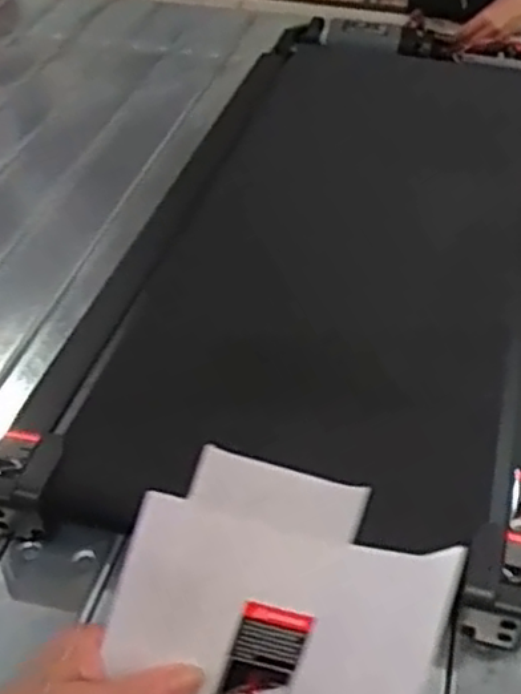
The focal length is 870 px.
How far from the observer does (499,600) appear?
2.184 feet

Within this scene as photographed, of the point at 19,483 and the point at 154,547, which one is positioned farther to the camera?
the point at 19,483

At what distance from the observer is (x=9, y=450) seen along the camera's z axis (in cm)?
78.4

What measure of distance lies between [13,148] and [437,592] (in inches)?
45.30

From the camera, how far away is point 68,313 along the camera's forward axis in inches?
42.82

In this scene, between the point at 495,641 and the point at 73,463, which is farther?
the point at 73,463

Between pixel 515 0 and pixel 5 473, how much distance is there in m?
1.187

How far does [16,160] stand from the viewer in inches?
54.48

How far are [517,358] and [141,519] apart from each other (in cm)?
53.5

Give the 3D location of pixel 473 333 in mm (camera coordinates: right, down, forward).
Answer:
(223, -14, 888)

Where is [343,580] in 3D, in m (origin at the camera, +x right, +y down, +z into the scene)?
(0.040, 0.113, 0.416)

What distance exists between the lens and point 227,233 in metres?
1.017

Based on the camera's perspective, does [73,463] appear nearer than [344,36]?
Yes

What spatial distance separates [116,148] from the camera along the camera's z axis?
1368 mm

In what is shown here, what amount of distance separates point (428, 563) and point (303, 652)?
74 millimetres

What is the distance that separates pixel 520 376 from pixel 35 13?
1469 millimetres

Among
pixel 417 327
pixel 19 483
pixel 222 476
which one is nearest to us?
pixel 222 476

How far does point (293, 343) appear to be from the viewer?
0.925 metres

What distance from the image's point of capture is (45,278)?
1.167 m

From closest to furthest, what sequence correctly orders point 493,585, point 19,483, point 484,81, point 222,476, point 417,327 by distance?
point 222,476 < point 493,585 < point 19,483 < point 417,327 < point 484,81

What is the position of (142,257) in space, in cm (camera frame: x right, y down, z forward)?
(-13.6, -10.5, 103.0)

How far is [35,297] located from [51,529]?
1.409 ft

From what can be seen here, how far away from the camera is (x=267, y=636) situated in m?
0.414
